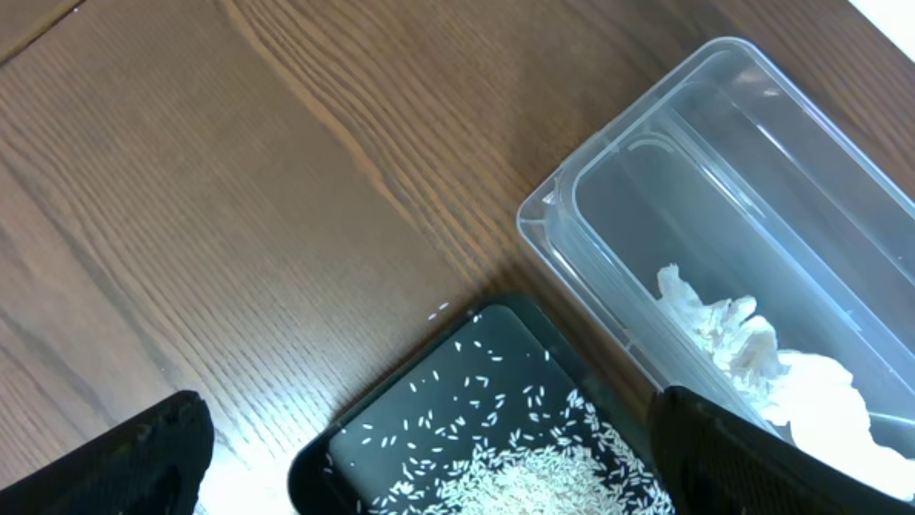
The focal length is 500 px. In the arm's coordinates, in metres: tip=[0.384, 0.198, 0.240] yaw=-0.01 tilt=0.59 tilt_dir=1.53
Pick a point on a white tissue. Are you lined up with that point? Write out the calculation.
White tissue: pixel (794, 383)
Spot straight below the gripper: (416, 335)
Offset right in the image ≈ 0.227 m
Offset up in the image ≈ -0.025 m
Image right, in the arm's axes = (cos(yaw), sin(yaw)) = (cos(-0.01), sin(-0.01)) = (1.000, -0.010)
Image up, in the arm's axes = (-sin(yaw), cos(yaw)) = (0.010, 1.000)
Move = offset right × image right + offset up × image up = 0.227 × (1.000, -0.010) + (-0.025) × (0.010, 1.000) = (0.227, -0.027) m
Goal = tip + move = (0.384, 0.198) + (0.227, -0.027) = (0.611, 0.171) m
Length of the move = √(0.227² + (-0.027)²) = 0.229 m
Lined up (within 0.02 m)? 0.229 ≥ 0.02, so no
